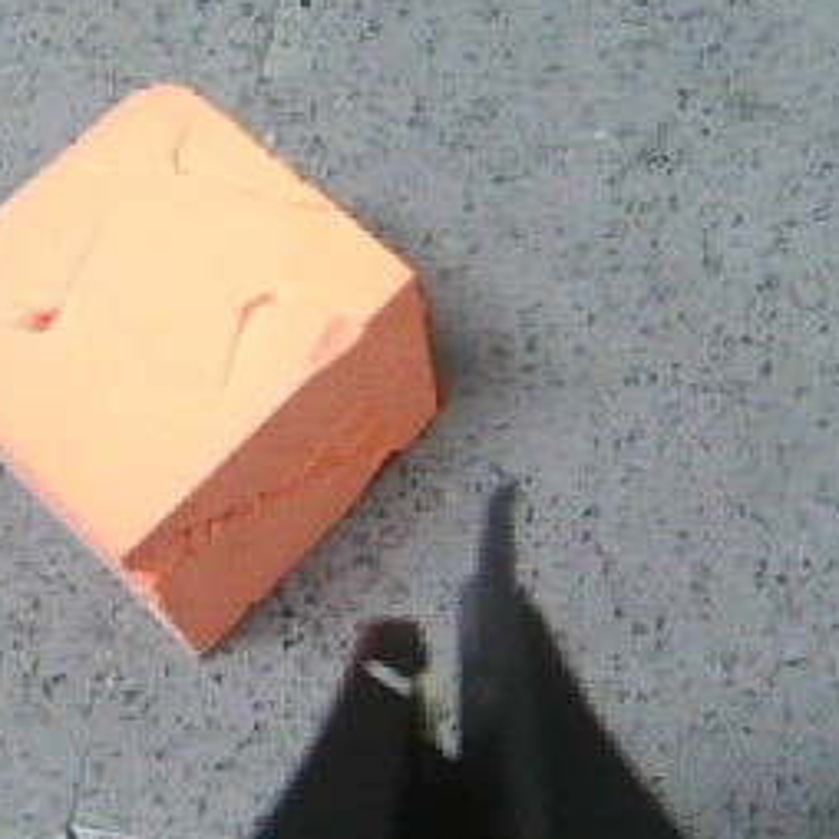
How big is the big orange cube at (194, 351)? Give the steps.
Real size ≈ 7.9 cm
Endpoints: (28, 185), (348, 505)
Size in pixels = √((348 − 28)² + (505 − 185)²) = 453 px
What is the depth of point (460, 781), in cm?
9.7
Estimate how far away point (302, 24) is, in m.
0.348
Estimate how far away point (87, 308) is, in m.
0.253
